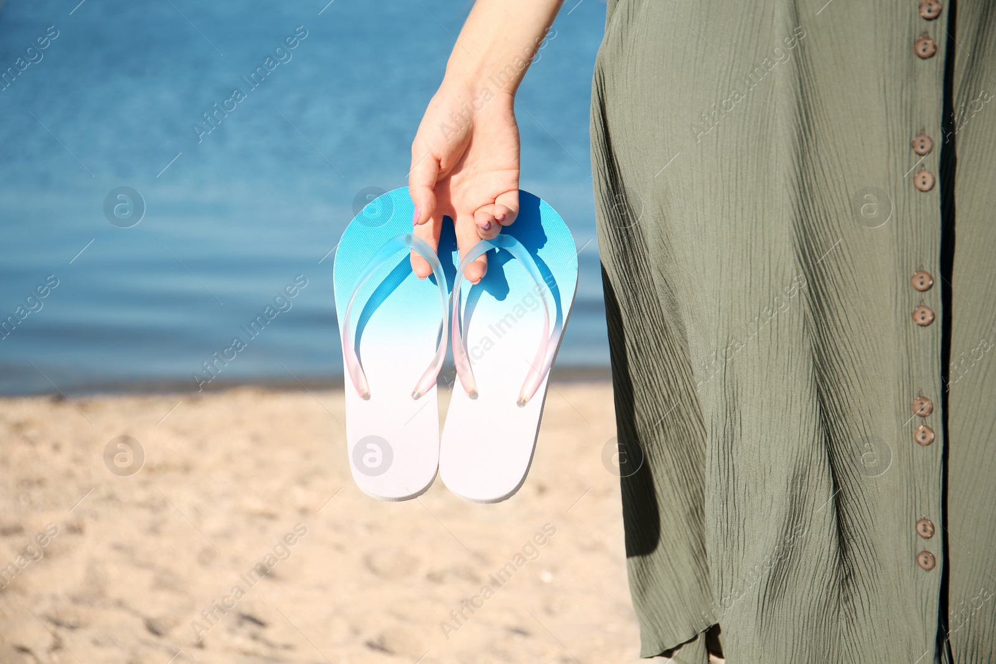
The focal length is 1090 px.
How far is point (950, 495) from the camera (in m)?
0.634
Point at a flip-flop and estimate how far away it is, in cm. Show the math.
Location: (505, 353)
Endpoints: (475, 502), (541, 200)
Size in pixels = sqrt((541 - 475)**2 + (502 - 200)**2) = 309 px
Real size ~ 25.5 cm
Distance from the camera = focal length * real size / size in pixels = 1090 * 25.5 / 309 = 90.0 cm
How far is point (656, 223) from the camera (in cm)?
69.8
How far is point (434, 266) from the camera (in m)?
0.901
